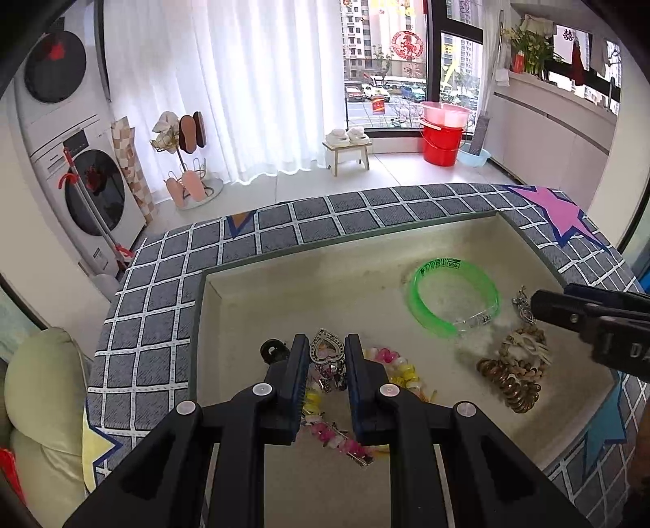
the cream tray at (325, 284) observed depth (inches):
8.0
the silver heart pendant at (326, 352) camera depth (inches):
4.8
pixel (204, 260) z-depth (inches):
9.5
est. distance the cream tray at (325, 284) to the silver heart pendant at (326, 352) (inches):
3.4
pixel (368, 124) / pixel (298, 217) distance (inches):
68.9
pixel (298, 217) or pixel (476, 318) in front:
pixel (476, 318)
pixel (368, 124) distance from lens (inches):
63.3
pixel (225, 224) depth (inches):
10.9
